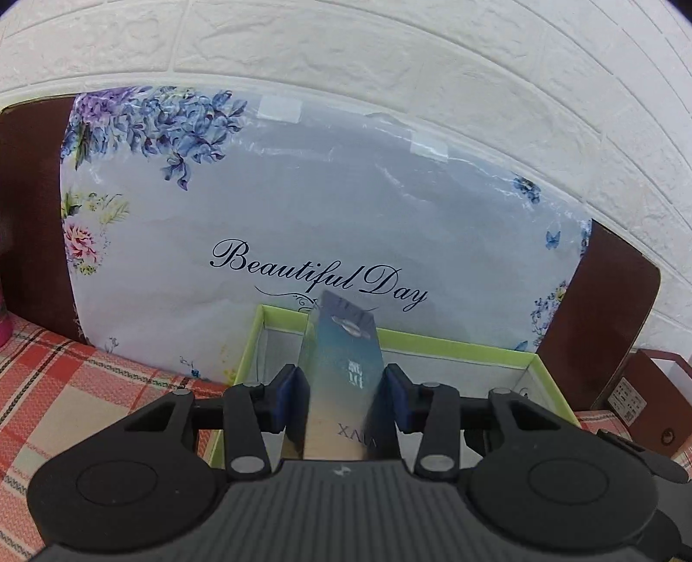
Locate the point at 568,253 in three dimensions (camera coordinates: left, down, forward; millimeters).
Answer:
(-215, -37, 246)

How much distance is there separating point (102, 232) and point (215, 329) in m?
0.13

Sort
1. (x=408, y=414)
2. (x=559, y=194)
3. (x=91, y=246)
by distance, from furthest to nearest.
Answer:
(x=559, y=194) > (x=91, y=246) > (x=408, y=414)

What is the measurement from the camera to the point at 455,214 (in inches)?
8.90

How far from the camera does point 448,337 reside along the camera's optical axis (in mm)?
277

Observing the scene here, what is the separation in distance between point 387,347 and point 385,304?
3.8 centimetres

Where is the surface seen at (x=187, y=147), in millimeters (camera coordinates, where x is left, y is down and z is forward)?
(108, -103, 191)

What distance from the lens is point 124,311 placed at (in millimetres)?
251

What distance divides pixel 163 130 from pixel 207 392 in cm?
23.0

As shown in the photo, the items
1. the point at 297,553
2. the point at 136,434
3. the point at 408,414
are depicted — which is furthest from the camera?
the point at 408,414

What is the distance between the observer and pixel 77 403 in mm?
199

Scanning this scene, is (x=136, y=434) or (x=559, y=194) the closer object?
(x=136, y=434)

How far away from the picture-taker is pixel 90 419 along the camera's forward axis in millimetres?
194

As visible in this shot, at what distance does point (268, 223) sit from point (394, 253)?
0.10m

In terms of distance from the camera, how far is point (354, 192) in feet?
0.71

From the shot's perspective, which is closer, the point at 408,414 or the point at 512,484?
the point at 512,484

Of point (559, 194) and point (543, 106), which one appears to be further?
point (559, 194)

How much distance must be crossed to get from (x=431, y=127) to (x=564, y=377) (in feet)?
1.09

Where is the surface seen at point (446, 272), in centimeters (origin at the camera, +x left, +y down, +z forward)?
(-8.5, -1.6, 24.8)

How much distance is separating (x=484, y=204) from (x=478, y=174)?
24 millimetres

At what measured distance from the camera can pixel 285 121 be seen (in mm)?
191

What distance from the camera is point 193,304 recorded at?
0.25 m

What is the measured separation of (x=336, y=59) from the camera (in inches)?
7.50
